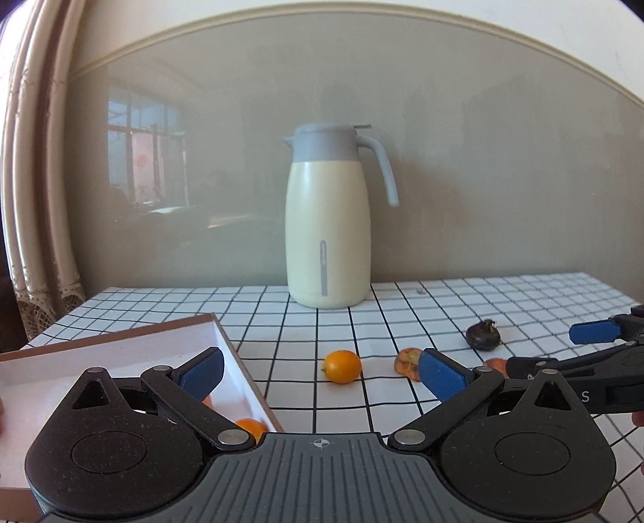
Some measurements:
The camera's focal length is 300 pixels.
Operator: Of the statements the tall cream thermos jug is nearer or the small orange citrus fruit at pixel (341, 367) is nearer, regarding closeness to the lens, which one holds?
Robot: the small orange citrus fruit is nearer
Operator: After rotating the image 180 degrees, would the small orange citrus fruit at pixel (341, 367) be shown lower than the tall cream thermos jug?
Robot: no
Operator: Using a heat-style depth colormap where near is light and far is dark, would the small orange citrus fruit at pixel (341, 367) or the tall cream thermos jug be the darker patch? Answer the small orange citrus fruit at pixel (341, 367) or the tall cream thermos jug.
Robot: the tall cream thermos jug
